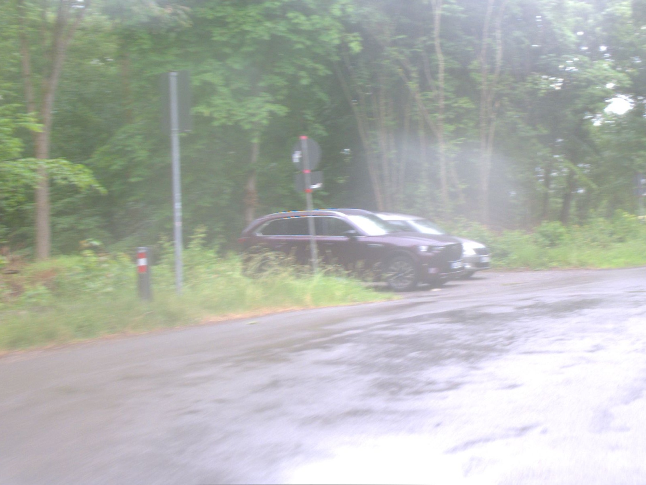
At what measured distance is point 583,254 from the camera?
3676 cm

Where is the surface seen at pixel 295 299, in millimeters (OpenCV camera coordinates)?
(-411, 849, 20754)

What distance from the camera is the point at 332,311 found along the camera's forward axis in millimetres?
20113

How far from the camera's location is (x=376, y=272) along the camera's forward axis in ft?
79.6

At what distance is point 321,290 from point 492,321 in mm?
4802

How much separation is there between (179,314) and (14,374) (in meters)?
5.20

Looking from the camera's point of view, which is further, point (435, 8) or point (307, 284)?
point (435, 8)

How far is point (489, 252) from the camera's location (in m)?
31.2

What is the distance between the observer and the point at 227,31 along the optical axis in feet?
139

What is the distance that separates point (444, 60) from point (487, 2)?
8.70 ft

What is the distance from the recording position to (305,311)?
2038 centimetres

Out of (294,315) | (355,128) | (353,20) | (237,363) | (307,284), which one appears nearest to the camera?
(237,363)

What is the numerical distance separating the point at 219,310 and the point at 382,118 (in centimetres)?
3412

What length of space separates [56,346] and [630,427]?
743cm

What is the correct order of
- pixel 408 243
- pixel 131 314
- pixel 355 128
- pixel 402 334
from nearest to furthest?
pixel 402 334, pixel 131 314, pixel 408 243, pixel 355 128

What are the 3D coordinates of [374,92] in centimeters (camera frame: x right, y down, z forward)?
(192, -554, 5155)

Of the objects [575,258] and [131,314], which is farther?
[575,258]

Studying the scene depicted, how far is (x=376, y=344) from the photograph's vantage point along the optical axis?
1451cm

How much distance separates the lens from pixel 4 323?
15.3 meters

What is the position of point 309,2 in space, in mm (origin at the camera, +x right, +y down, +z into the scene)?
(-460, -7788, 45178)

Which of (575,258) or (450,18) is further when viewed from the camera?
(450,18)

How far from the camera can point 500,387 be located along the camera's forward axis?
1146cm

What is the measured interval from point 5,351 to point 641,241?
1264 inches
